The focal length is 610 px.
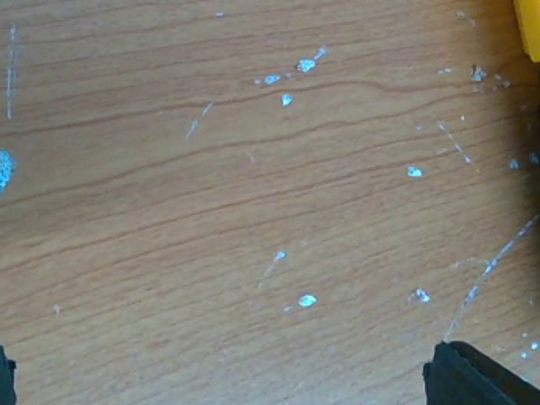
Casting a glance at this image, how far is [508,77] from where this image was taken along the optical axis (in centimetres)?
27.0

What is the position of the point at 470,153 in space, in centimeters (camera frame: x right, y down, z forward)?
(8.1, -2.0, 25.6)

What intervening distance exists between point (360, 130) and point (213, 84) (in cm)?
6.0

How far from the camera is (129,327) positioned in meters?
0.186

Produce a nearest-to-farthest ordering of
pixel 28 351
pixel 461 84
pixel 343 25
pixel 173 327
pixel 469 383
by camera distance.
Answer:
pixel 469 383
pixel 28 351
pixel 173 327
pixel 343 25
pixel 461 84

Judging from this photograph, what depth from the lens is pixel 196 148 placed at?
0.202m

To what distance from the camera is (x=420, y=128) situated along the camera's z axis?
0.806ft

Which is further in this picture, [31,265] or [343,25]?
[343,25]

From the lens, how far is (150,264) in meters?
0.191

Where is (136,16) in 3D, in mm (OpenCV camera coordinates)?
(-45, -63, 198)

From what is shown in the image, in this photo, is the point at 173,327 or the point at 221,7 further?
the point at 221,7

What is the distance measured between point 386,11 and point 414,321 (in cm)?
12.1

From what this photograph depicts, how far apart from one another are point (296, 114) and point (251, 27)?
3.5 centimetres

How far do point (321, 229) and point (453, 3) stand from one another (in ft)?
0.389

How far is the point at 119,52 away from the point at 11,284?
80 mm

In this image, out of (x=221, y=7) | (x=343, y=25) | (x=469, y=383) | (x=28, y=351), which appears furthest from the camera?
(x=343, y=25)

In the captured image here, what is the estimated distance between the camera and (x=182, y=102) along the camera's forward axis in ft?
0.663

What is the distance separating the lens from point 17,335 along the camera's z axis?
171 millimetres

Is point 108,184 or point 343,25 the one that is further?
point 343,25

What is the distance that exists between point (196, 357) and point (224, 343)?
1.0 cm

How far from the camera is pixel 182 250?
197 mm

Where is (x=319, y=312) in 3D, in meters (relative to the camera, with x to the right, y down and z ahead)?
(0.017, 0.038, 0.216)

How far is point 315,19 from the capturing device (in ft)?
0.752
